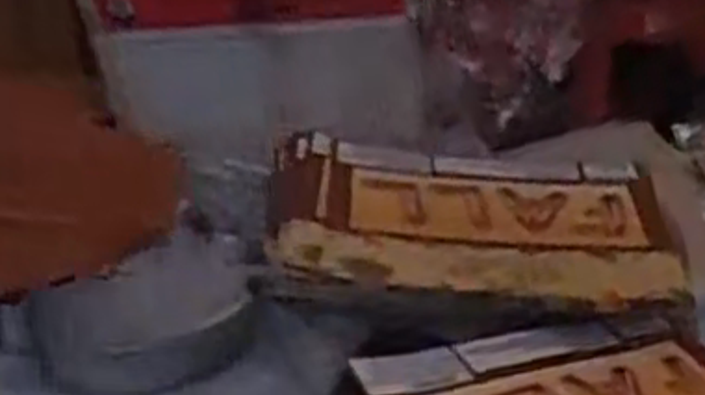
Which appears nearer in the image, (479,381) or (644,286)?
(479,381)

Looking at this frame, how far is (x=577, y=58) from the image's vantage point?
68.42 inches

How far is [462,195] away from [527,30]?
91.1cm

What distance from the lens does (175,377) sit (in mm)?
554

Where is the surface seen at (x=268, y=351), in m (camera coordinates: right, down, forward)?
(-0.041, 0.075, 0.569)

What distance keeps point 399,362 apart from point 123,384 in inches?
5.12

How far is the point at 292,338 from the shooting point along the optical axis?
579mm

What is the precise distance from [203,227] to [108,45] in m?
0.733

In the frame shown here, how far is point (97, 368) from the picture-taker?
54.3cm

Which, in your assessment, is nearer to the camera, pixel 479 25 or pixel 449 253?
pixel 449 253

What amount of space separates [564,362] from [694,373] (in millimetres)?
67

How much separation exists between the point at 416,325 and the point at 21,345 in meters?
0.188

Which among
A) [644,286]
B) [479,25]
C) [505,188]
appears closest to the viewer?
[644,286]

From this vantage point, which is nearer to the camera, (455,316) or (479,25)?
(455,316)

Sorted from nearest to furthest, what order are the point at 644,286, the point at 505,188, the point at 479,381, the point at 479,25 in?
the point at 479,381 → the point at 644,286 → the point at 505,188 → the point at 479,25

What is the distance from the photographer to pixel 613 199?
681mm

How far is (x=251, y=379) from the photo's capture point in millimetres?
559

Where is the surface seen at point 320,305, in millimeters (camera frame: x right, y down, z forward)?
(-16, 55, 591)

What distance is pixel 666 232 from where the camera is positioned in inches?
25.74

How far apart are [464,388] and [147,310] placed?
15.6cm

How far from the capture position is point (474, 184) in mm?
700

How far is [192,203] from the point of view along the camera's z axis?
662 mm

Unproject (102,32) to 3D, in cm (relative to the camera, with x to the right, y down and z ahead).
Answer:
(-27.1, -18.0, 130.9)
